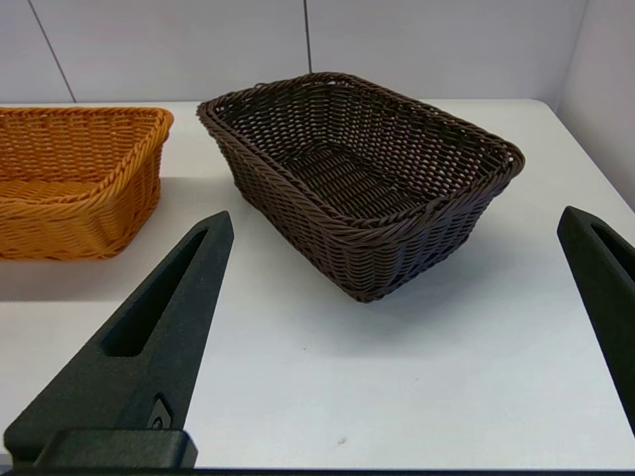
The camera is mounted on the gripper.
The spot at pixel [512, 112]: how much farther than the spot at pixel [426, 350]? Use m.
0.329 m behind.
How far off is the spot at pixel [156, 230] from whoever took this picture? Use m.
I'd say 0.467 m.
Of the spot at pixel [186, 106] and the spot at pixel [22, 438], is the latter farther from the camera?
nope
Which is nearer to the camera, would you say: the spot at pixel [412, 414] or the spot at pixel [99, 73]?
I'd say the spot at pixel [412, 414].
